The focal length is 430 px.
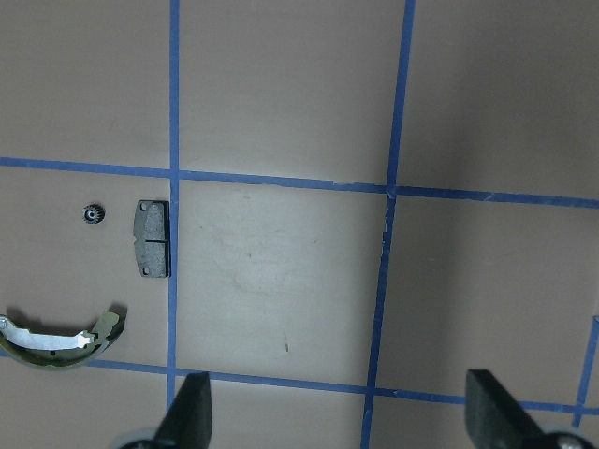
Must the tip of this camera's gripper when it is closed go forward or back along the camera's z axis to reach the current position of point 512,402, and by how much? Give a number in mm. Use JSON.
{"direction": "back", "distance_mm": 38}

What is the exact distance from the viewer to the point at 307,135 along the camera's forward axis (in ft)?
1.528

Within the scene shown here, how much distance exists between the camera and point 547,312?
483 mm

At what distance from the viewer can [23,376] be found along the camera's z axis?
1.784ft

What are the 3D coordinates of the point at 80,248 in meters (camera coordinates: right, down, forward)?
(-0.260, 0.026, 0.508)

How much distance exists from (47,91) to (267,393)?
0.427 m

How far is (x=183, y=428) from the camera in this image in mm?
115

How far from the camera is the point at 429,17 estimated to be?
1.430 ft

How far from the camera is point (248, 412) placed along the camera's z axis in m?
0.531

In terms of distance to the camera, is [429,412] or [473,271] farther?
[429,412]

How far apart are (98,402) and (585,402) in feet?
1.918

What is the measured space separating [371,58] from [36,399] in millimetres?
576

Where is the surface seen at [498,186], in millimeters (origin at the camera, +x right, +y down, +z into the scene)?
(209, -42, 462)

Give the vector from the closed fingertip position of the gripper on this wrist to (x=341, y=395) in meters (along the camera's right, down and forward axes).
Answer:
(0.034, 0.144, 0.358)

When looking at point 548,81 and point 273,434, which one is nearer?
point 548,81

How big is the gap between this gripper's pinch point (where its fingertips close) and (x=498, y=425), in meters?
0.058

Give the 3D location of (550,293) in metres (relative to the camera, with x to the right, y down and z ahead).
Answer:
(0.275, 0.074, 0.479)

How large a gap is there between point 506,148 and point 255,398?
0.405 m

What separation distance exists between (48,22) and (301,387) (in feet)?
1.630

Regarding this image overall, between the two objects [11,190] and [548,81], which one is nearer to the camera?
[548,81]

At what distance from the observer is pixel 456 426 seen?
1.692 ft

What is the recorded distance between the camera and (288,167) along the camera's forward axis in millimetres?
474

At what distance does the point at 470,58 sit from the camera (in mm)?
440

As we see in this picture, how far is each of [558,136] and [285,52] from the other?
0.968ft

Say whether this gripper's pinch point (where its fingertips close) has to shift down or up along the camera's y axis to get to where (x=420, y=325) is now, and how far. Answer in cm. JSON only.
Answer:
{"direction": "down", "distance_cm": 5.5}
